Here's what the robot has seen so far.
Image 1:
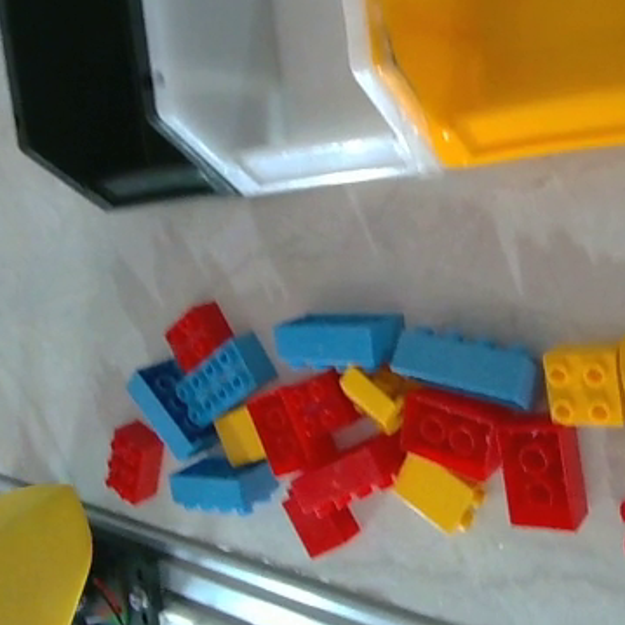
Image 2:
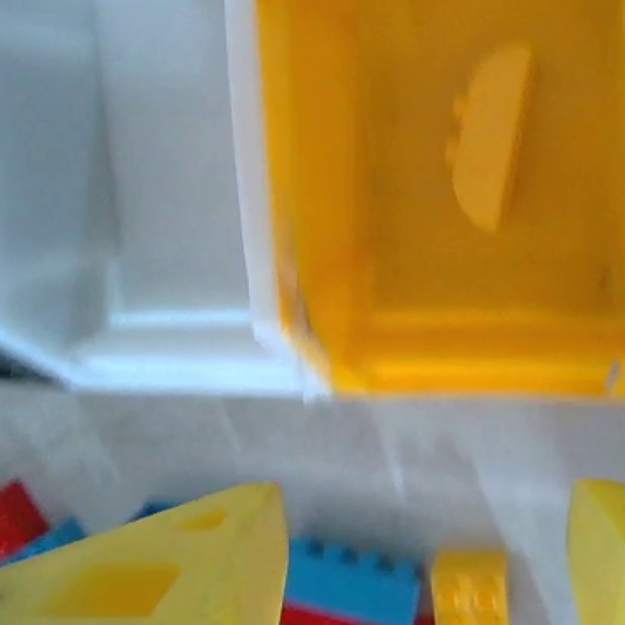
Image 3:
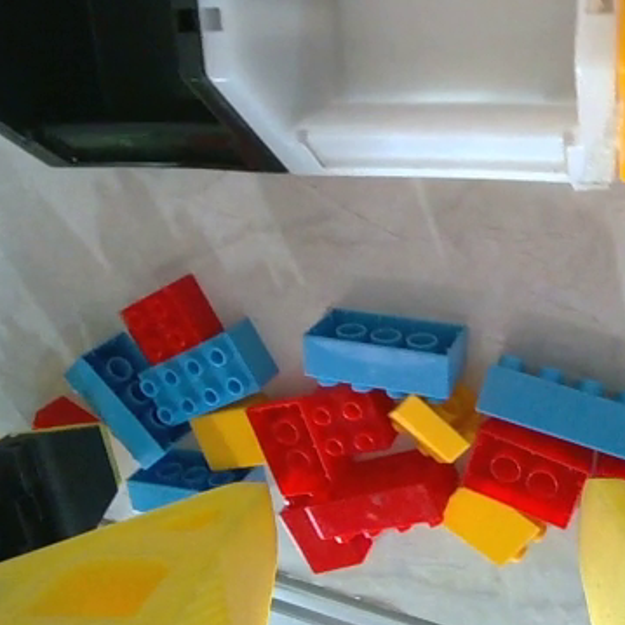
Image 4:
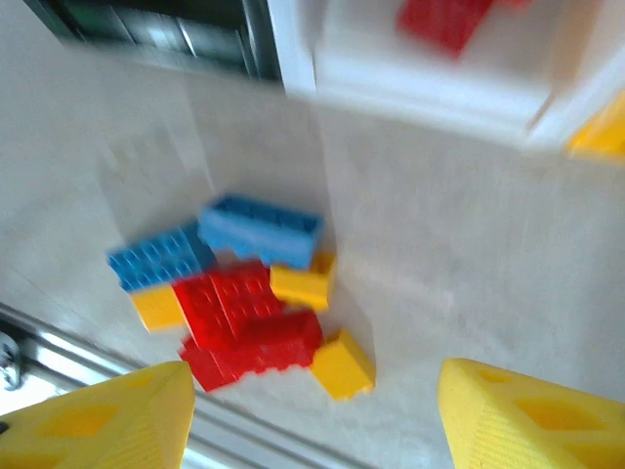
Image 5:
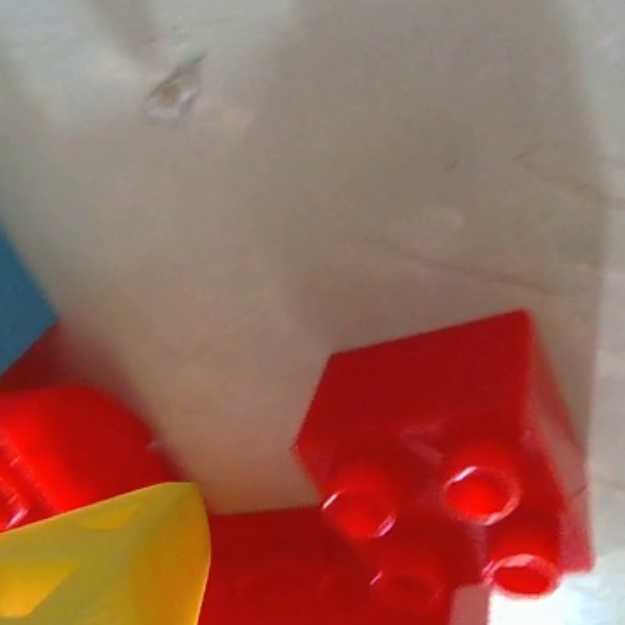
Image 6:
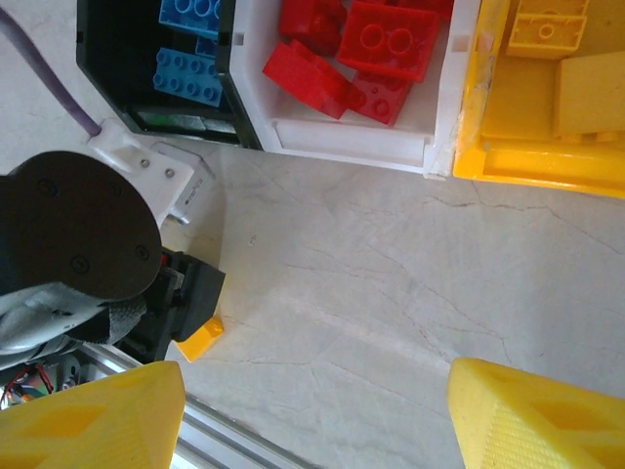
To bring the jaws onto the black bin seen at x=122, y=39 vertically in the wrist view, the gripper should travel 0.078 m up.
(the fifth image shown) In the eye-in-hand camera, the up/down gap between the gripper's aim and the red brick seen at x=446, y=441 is 0.017 m up.
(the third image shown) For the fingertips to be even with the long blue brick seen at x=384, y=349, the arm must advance 0.163 m.
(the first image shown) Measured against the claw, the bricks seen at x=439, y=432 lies right.
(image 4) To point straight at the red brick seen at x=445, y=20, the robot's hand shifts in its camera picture up.
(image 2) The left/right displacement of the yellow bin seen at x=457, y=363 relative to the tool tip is 0.014 m to the right.
